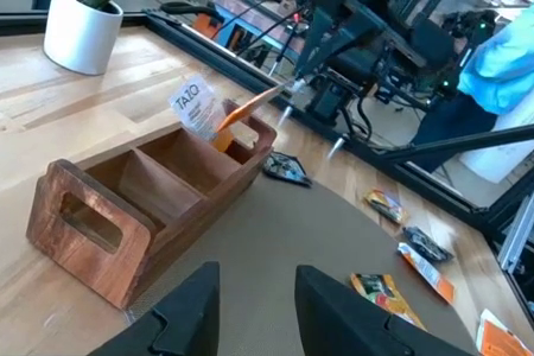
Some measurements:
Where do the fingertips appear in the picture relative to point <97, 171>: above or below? below
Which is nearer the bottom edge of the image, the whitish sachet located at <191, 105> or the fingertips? the fingertips
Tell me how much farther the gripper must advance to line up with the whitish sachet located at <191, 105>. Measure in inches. 10.5
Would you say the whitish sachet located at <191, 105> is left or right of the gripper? left
